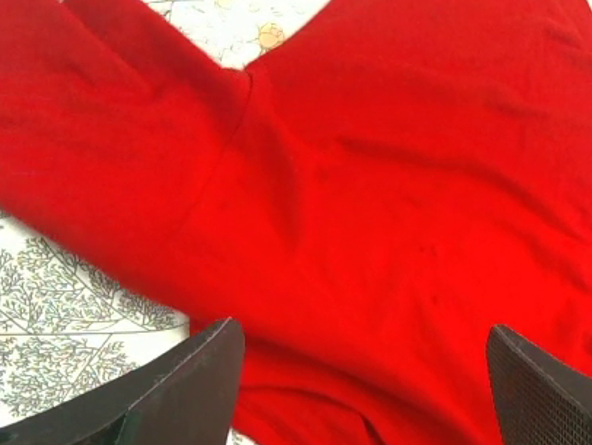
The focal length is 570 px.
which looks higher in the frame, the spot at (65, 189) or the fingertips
In the frame, the spot at (65, 189) appears higher than the fingertips.
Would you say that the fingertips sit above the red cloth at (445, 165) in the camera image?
No.
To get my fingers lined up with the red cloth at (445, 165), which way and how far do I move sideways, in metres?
0.058 metres to the right to line up with the red cloth at (445, 165).
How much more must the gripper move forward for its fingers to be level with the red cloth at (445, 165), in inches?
Approx. 9.4 inches.
